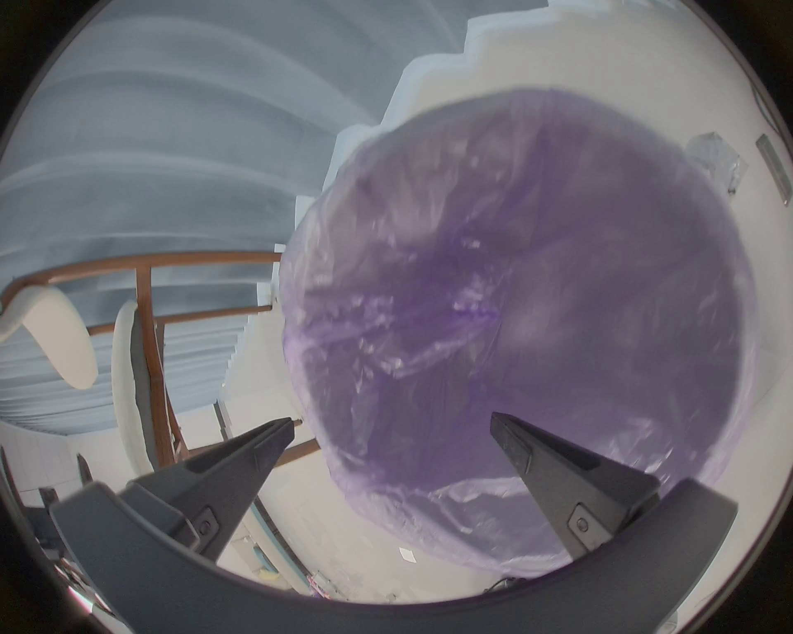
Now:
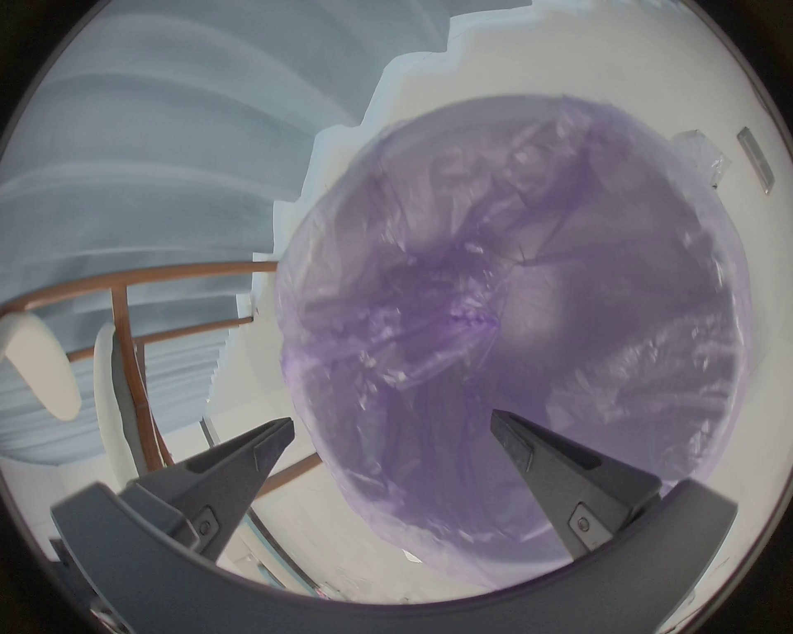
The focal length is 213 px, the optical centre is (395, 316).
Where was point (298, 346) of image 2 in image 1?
[296, 326]
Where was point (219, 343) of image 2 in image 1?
[238, 329]
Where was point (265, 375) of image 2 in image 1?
[279, 363]
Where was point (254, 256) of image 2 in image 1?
[276, 247]
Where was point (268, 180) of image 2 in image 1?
[290, 175]
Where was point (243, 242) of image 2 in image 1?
[266, 233]
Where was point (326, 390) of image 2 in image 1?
[322, 370]
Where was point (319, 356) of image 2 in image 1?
[315, 337]
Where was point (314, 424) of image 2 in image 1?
[310, 402]
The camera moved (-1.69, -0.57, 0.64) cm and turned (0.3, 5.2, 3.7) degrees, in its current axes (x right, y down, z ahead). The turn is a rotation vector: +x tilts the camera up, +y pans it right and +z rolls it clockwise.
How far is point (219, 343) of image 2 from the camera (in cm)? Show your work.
Match in image 1: (238, 329)
Lens distortion: too large to triangulate
Depth by eye ≈ 80.1 cm
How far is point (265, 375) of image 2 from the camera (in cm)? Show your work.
Match in image 1: (279, 363)
Lens distortion: too large to triangulate
Depth by eye ≈ 68.1 cm
